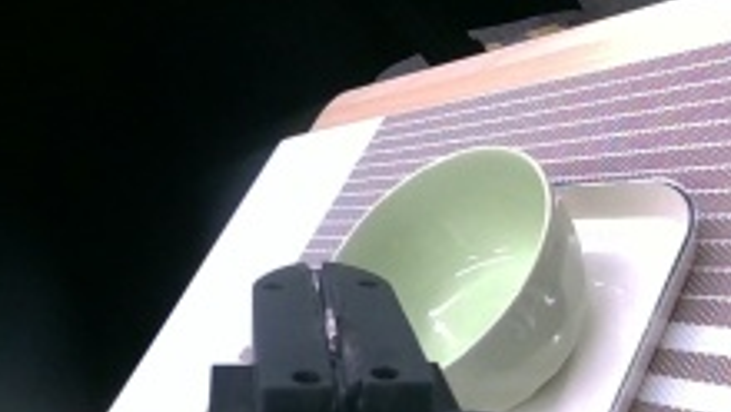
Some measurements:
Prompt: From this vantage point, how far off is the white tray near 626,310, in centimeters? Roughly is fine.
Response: 30 centimeters

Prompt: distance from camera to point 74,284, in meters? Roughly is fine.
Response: 1.28 meters

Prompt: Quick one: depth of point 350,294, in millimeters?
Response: 107 millimeters

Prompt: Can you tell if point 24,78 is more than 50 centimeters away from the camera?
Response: yes

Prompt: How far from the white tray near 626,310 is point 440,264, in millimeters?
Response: 88 millimeters

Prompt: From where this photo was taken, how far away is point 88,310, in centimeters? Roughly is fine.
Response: 129 centimeters

